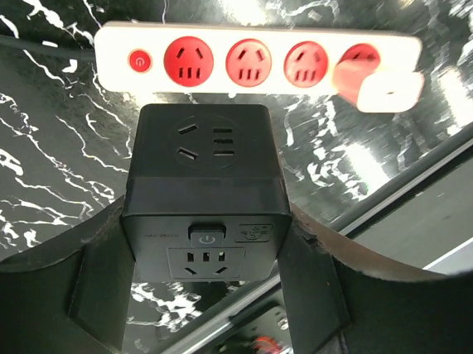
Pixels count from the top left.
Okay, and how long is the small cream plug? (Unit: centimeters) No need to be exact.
My estimate is 6 cm.
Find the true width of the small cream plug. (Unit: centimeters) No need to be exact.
About 3 cm.
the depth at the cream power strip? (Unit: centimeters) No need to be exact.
Looks like 24 cm.
